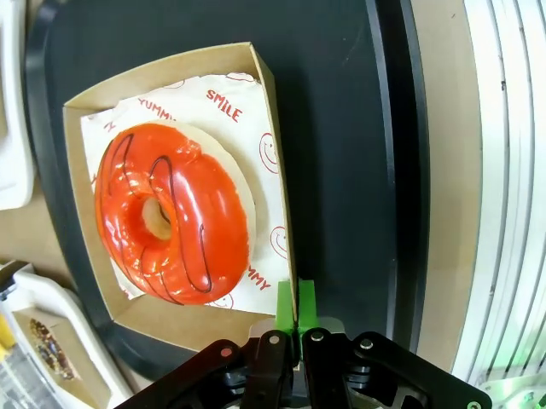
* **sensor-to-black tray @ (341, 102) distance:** 132 millimetres
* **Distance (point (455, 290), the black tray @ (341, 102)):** 117 millimetres
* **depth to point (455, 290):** 149 millimetres
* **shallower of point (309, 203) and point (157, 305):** point (309, 203)
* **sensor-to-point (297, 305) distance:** 129 millimetres
